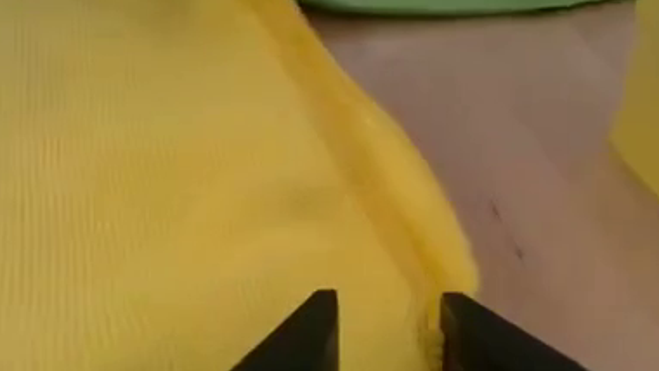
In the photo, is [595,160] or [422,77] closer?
[595,160]

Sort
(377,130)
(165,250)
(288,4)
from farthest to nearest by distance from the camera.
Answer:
(288,4) > (377,130) > (165,250)

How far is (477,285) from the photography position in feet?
0.492

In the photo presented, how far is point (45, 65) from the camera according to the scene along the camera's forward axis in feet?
0.621

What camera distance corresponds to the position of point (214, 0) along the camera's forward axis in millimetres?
221

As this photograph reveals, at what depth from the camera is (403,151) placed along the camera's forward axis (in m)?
0.164

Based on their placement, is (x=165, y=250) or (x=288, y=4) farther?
(x=288, y=4)

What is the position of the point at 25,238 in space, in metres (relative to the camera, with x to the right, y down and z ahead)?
(-0.079, 0.014, 0.146)

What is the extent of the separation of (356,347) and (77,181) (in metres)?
0.092

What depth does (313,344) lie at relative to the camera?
79mm

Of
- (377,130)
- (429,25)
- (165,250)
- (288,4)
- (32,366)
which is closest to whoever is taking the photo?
(32,366)

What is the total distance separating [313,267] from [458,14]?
0.515 ft

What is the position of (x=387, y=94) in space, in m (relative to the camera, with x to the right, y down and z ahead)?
(0.022, -0.034, 0.212)

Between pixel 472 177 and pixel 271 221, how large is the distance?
0.225 ft

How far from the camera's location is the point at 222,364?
124 millimetres

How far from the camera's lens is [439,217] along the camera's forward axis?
0.149 m

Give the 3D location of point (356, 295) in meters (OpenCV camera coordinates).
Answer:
(0.007, 0.027, 0.134)

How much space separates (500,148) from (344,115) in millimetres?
56

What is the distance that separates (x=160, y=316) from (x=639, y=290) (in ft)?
0.413

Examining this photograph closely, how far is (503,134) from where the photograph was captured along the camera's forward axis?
0.195 m

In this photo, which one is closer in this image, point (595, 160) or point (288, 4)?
point (595, 160)

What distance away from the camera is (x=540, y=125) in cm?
19.8
